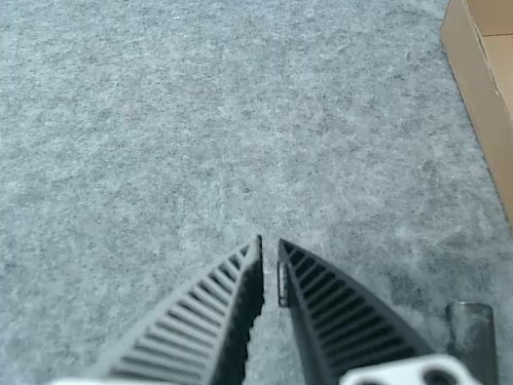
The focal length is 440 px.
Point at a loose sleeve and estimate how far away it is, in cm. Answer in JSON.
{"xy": [472, 329], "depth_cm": 17.3}
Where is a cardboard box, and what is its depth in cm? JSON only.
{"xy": [484, 87], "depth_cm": 22.0}
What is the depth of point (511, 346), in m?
0.178
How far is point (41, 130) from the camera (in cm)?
22.9
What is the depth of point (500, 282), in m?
0.192
